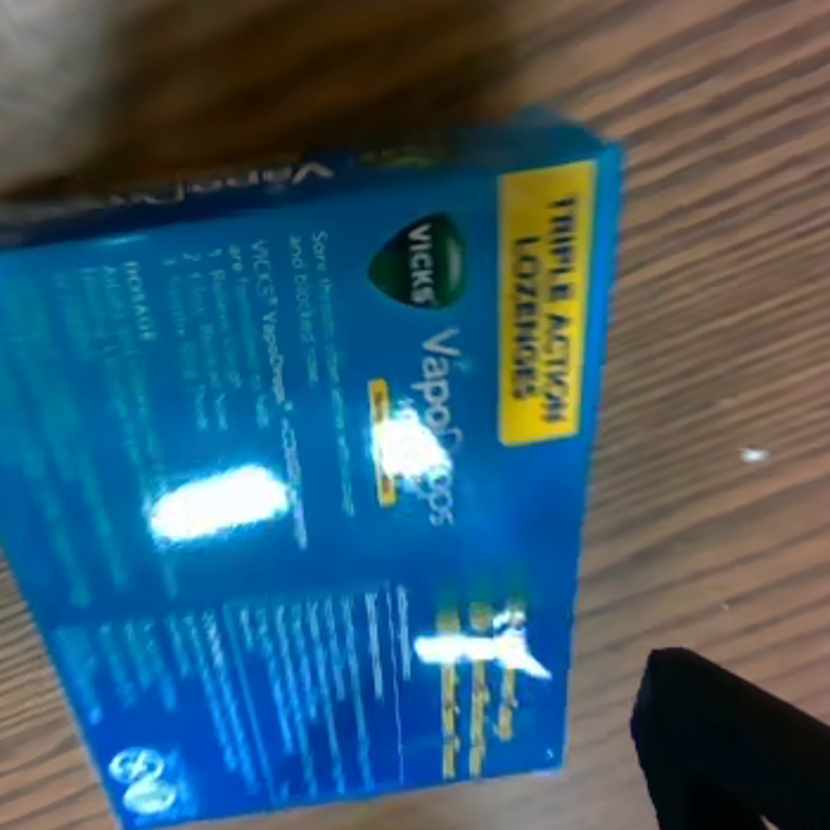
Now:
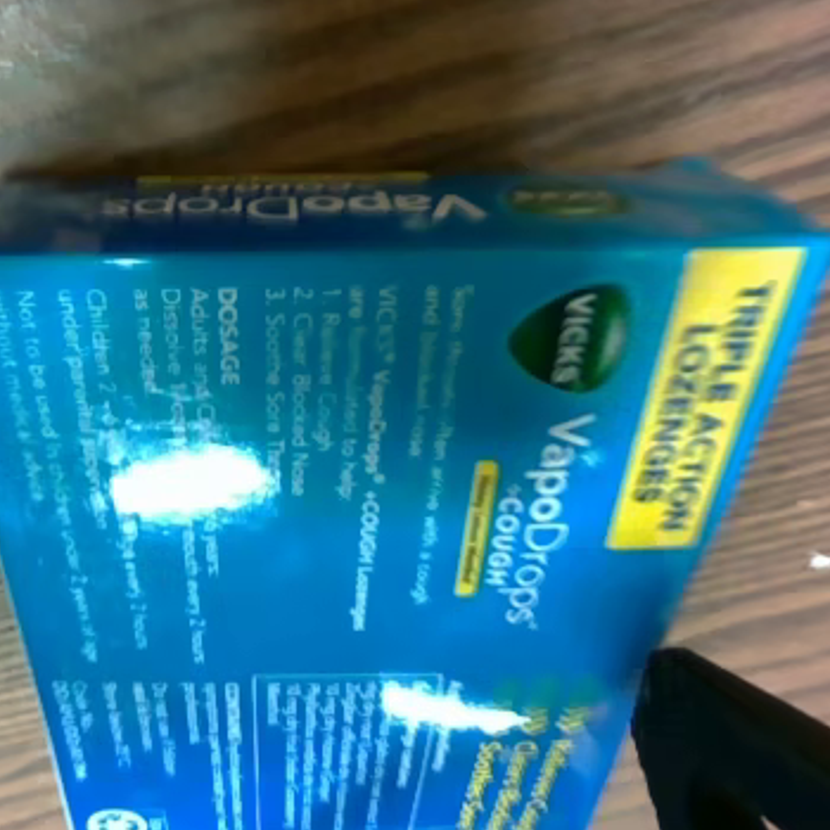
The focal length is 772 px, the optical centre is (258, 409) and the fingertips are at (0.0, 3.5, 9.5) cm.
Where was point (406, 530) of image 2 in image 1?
[323, 450]
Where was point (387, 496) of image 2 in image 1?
[299, 422]
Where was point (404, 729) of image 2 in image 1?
[367, 639]
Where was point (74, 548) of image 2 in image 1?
[49, 503]
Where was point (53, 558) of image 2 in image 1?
[33, 515]
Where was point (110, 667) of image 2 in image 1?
[100, 610]
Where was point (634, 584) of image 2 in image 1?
[535, 475]
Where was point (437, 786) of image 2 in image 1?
[412, 693]
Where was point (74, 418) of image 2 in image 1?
[28, 388]
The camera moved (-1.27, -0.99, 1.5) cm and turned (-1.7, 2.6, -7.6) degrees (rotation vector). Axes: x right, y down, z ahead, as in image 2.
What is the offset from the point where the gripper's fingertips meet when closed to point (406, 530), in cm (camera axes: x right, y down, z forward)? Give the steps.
Same point in image 1: (323, 450)
Lens distortion: small
With the camera's turn undone = (323, 450) rotated by (1.7, -2.6, 7.6) degrees = (283, 433)
Shift in x = 283 - 406 = -123 px
Pixels from centre = 283 - 258 = 25 px
Depth = (focal length · move right - pixels from centre · move ahead) / shift = (772 · (-1.27) - 25 · 1.5) / (-123) = (-980.44 - 37.5) / (-123) = -1017.94 / (-123) = 8.3 cm
Right of the camera = (x - centre x) · depth / focal length = (406 - 258) · 8.3 / 772 = 1.6 cm
Down from the camera = (y - centre y) · depth / focal length = (530 - 409) · 8.3 / 772 = 1.3 cm
Offset = (right, down, depth) - fingertips = (1.6, 1.3, 8.3) - (0.0, 3.5, 9.5) = (1.6, -2.2, -1.2) cm
Between the fingers? no
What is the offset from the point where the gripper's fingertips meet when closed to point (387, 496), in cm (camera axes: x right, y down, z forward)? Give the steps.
Same point in image 1: (299, 422)
Lens distortion: small
With the camera's turn undone = (299, 422) rotated by (1.7, -2.6, 7.6) degrees = (263, 402)
Shift in x = 263 - 387 = -124 px
Pixels from centre = 263 - 258 = 5 px
Depth = (focal length · move right - pixels from centre · move ahead) / shift = (772 · (-1.27) - 5 · 1.5) / (-124) = (-980.44 - 7.5) / (-124) = -987.94 / (-124) = 8.0 cm
Right of the camera = (x - centre x) · depth / focal length = (387 - 258) · 8.0 / 772 = 1.3 cm
Down from the camera = (y - centre y) · depth / focal length = (496 - 409) · 8.0 / 772 = 0.9 cm
Offset = (right, down, depth) - fingertips = (1.3, 0.9, 8.0) - (0.0, 3.5, 9.5) = (1.3, -2.6, -1.5) cm
Between the fingers? no
